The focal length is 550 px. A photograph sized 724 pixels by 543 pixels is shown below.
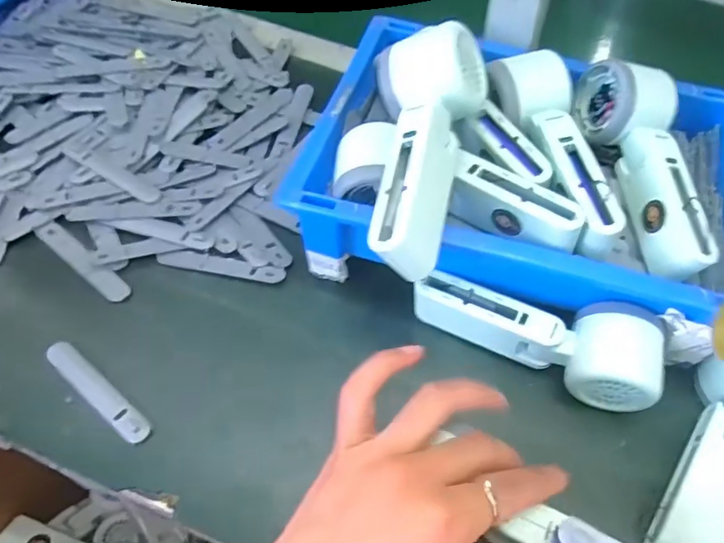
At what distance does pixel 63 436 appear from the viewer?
1.169 ft

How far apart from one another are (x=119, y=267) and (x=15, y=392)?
0.103 metres

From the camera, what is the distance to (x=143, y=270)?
0.422 m

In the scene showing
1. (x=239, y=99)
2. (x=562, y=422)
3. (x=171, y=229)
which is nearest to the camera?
(x=562, y=422)

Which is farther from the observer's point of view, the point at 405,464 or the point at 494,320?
the point at 494,320

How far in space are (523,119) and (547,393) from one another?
19.3 centimetres

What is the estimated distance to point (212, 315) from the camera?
0.400 meters

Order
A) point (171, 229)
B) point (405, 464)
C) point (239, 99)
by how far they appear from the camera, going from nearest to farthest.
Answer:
point (405, 464) < point (171, 229) < point (239, 99)

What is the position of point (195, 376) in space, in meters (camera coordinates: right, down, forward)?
(-0.110, 0.070, 0.379)

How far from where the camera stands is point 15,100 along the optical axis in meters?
0.504

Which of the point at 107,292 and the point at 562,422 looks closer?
the point at 562,422

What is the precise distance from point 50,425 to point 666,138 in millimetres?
441

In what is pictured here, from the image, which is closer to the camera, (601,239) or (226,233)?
(601,239)

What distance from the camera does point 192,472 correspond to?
350 mm

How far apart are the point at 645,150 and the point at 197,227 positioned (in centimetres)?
33.3

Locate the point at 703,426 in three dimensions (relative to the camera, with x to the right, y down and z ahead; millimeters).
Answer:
(214, 97, 319)

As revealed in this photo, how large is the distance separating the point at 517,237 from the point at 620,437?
0.495 ft

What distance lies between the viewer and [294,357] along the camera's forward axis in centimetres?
39.6

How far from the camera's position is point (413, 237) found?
295 mm

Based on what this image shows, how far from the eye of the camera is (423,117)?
1.033 feet

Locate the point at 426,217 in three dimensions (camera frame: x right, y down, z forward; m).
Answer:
(0.037, -0.031, 0.307)

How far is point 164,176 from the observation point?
461 millimetres

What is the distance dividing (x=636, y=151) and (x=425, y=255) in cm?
18.5
